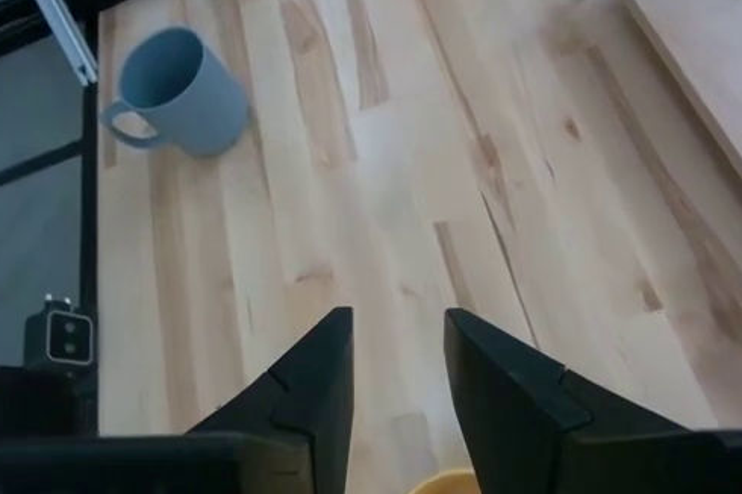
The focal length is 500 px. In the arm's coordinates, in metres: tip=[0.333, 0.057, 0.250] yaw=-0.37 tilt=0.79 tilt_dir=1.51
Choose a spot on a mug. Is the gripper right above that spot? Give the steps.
Mug: at (209, 118)
Going straight down, the gripper lands at: (493, 405)
Error right in the picture ≈ -0.218 m
Error up in the picture ≈ 0.241 m
Picture right, in the arm's axes = (cos(yaw), sin(yaw)) = (cos(-0.37), sin(-0.37)) = (0.932, -0.362)
Picture up, in the arm's axes = (-sin(yaw), cos(yaw)) = (0.362, 0.932)
Move = error right · picture right + error up · picture up = -0.218 · (0.932, -0.362) + 0.241 · (0.362, 0.932) = (-0.116, 0.304) m
New position = tip + move = (0.333, 0.057) + (-0.116, 0.304) = (0.217, 0.361) m
Length of the move = √((-0.116)² + 0.304²) = 0.325 m
Lined up (within 0.02 m)? 0.325 ≥ 0.02, so no
